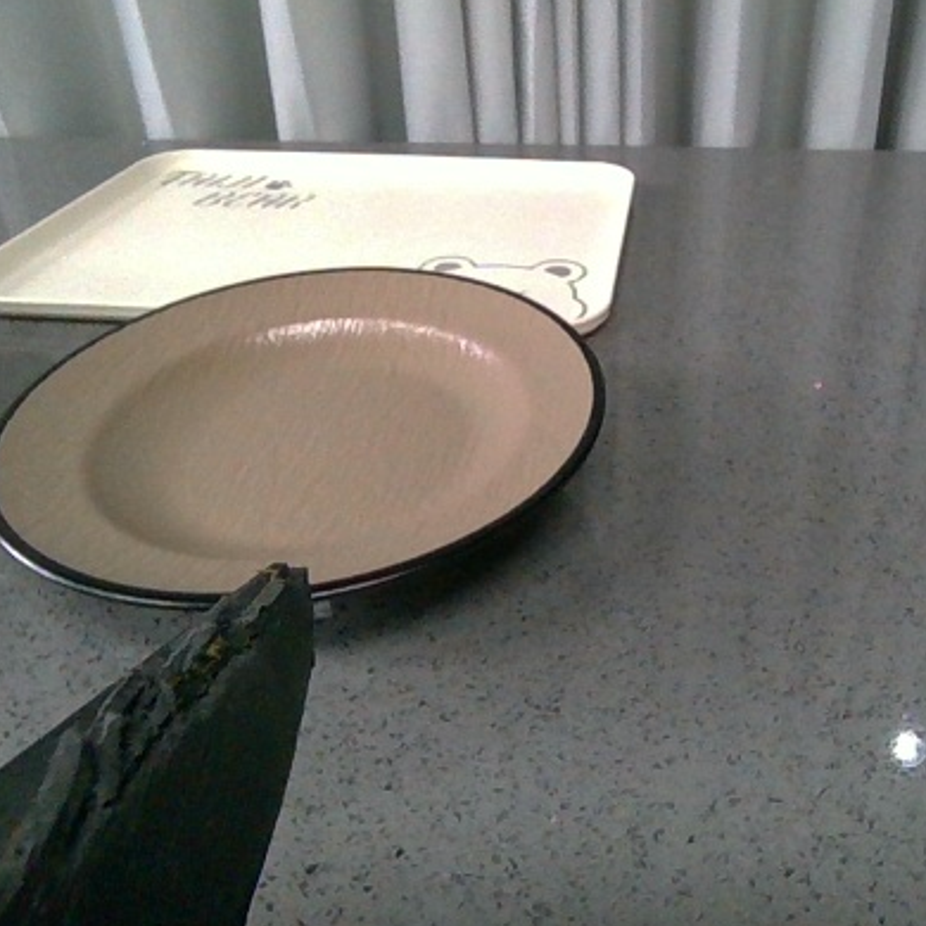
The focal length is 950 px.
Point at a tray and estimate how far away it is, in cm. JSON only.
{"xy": [195, 222], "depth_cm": 63.3}
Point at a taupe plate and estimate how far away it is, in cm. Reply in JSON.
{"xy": [331, 423], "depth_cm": 39.1}
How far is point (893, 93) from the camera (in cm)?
79.6
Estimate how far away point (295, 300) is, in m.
0.431
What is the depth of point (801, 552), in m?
0.353
